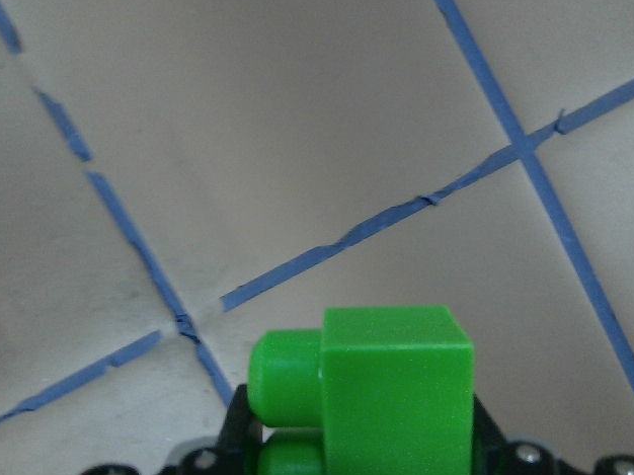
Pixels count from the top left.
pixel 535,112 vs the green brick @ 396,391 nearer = green brick @ 396,391
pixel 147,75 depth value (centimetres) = 29
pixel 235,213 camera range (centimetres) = 29
